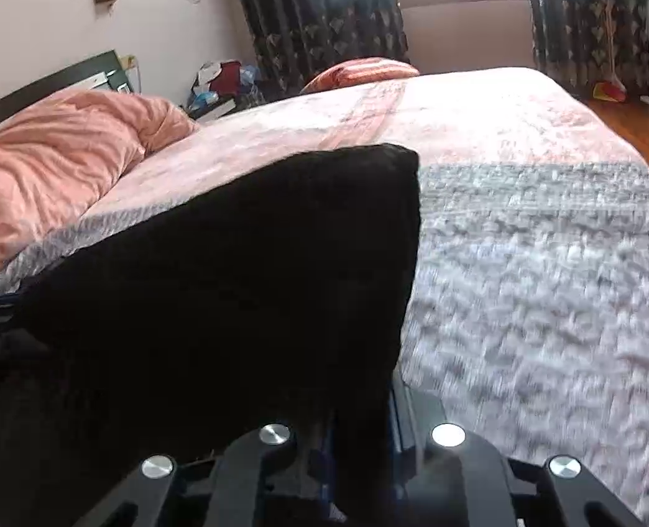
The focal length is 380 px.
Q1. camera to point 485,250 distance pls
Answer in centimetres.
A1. 38.5 centimetres.

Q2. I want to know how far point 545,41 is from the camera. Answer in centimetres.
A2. 195.1 centimetres.

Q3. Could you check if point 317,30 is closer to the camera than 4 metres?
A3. Yes.

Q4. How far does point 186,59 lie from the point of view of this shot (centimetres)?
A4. 215.9 centimetres.

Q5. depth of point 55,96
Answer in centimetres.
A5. 109.4 centimetres.

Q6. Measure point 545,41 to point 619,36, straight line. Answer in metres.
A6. 0.618 metres.

